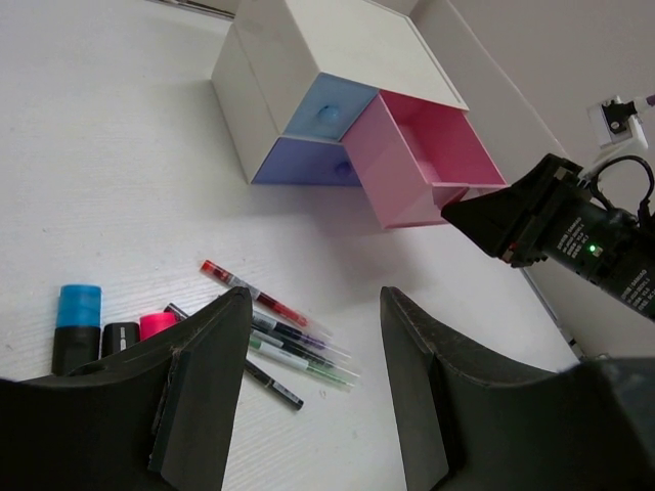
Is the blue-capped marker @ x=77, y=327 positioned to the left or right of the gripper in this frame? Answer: Left.
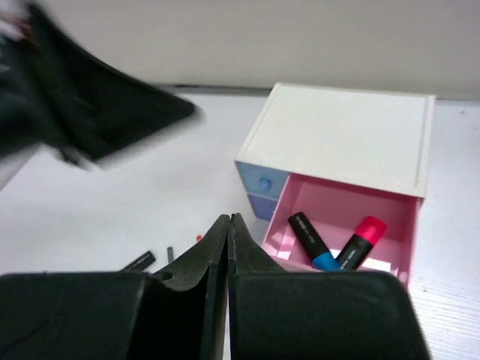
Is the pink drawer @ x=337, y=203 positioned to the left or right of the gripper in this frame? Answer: Right.
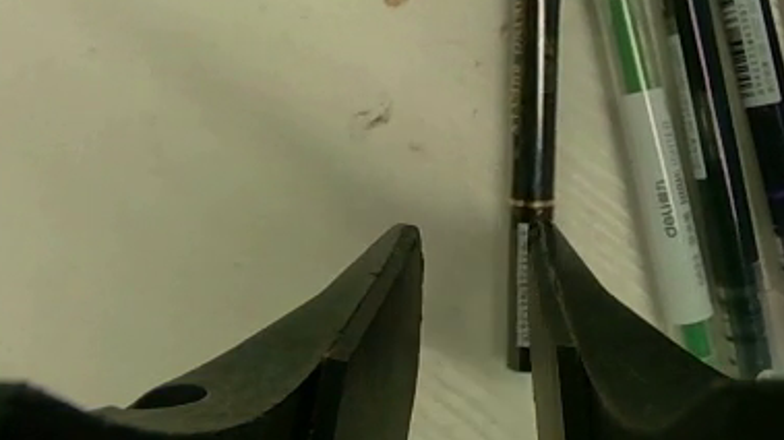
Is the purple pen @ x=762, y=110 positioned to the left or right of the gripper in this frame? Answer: Right.
